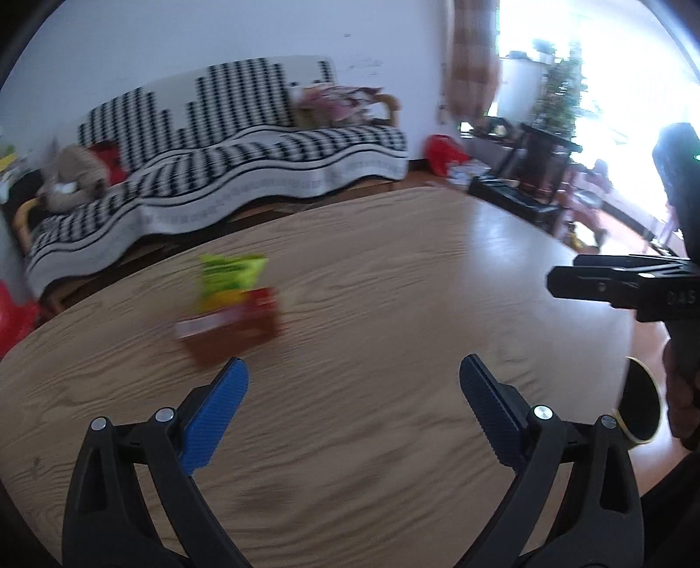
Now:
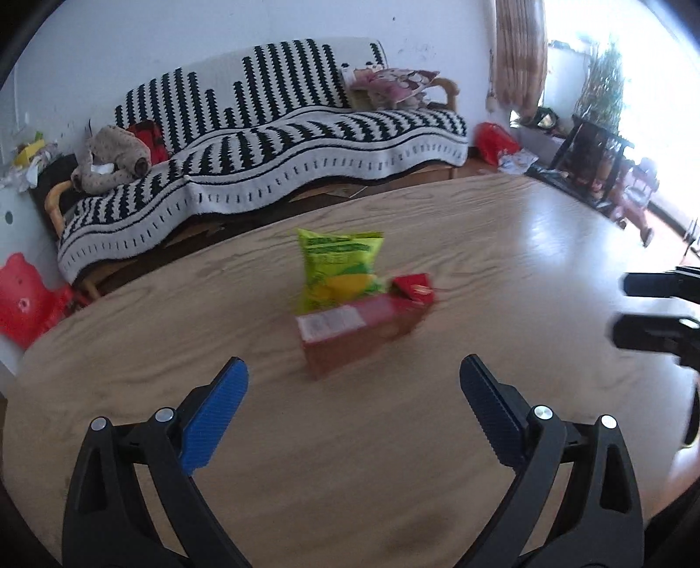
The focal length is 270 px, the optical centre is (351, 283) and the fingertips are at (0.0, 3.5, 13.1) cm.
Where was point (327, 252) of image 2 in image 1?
[213, 273]
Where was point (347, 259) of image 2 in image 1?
[226, 278]
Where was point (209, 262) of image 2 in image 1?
[145, 281]
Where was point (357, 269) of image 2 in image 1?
[233, 285]
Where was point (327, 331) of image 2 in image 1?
[196, 332]
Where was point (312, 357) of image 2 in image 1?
[195, 353]
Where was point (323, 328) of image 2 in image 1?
[195, 330]
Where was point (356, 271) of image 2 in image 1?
[233, 287]
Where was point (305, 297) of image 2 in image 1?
[199, 308]
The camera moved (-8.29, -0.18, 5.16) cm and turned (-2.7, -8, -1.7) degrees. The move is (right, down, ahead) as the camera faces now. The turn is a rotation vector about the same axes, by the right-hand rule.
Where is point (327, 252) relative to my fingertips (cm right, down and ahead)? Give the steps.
Match in image 1: (213, 273)
Lens distortion: too large to triangulate
Depth by eye ≈ 22.2 cm
Right of the camera = (x - centre x) · depth / focal length = (327 - 351) · 22.2 / 270 = -2.0 cm
Down from the camera = (y - centre y) · depth / focal length = (252 - 283) · 22.2 / 270 = -2.5 cm
From the fingertips = (right, down, depth) - fingertips = (-2.0, -2.5, 22.2) - (0.0, 3.5, 13.1) = (-2.0, -6.0, 9.1) cm
Is that point where the fingertips would close? no
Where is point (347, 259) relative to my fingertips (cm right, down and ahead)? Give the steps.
Match in image 1: (226, 278)
Lens distortion: too large to triangulate
Depth by eye ≈ 21.4 cm
Right of the camera = (x - centre x) · depth / focal length = (347 - 351) · 21.4 / 270 = -0.3 cm
Down from the camera = (y - centre y) · depth / focal length = (259 - 283) · 21.4 / 270 = -1.9 cm
From the fingertips = (right, down, depth) - fingertips = (-0.3, -1.9, 21.4) - (0.0, 3.5, 13.1) = (-0.3, -5.4, 8.3) cm
Is that point where the fingertips would close? no
